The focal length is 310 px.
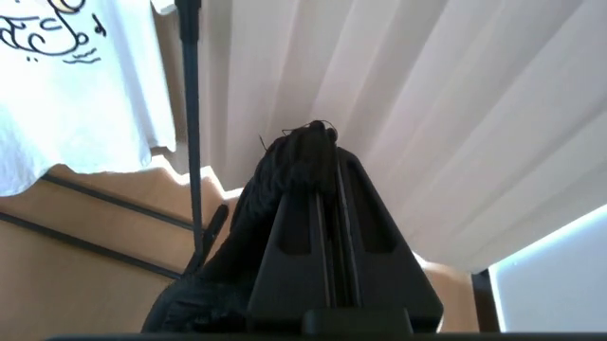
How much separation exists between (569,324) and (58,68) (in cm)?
130.8

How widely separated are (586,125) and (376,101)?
44.5 centimetres

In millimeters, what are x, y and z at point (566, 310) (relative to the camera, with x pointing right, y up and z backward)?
(716, -381, -826)

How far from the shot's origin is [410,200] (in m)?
0.98

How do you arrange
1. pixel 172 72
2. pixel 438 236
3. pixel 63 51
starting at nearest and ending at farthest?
pixel 63 51 < pixel 172 72 < pixel 438 236

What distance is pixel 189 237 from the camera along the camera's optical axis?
103.2 centimetres

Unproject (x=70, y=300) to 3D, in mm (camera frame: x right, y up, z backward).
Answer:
(-634, -359, -835)

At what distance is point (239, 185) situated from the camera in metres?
1.09

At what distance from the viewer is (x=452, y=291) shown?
3.866 feet

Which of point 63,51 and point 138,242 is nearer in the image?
point 63,51

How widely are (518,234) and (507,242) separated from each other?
0.174 ft

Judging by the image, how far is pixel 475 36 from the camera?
0.57 meters

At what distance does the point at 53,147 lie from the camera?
2.189 ft

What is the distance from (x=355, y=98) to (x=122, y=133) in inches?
21.08

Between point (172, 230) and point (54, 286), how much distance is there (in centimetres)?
33.6

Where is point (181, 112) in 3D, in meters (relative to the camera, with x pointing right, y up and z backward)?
(-0.324, 0.156, -0.830)

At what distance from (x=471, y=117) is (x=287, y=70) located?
44.2 centimetres

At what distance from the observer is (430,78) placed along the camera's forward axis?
657mm

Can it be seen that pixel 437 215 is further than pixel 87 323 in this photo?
Yes

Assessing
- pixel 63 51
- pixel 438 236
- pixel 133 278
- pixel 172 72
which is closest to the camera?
pixel 63 51

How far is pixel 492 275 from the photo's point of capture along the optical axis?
113.2cm

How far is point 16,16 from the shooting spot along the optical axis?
46.5 cm

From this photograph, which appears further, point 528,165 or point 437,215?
point 437,215
